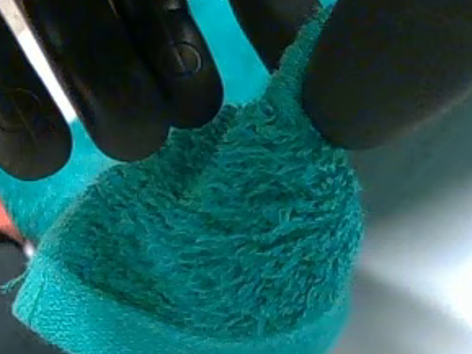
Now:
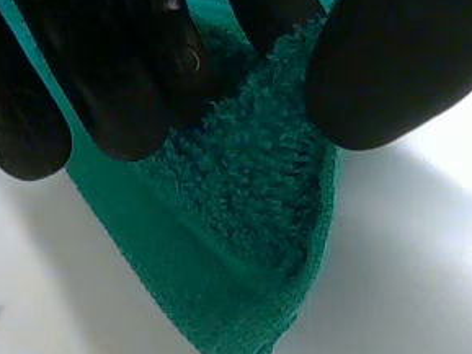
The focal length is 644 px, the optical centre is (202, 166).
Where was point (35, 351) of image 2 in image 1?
out of view
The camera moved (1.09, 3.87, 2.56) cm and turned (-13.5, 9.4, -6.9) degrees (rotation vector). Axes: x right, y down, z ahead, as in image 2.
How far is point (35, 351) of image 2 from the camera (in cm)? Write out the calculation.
Same point in image 1: out of view, so can't triangulate
Estimated depth ≈ 15.0 cm
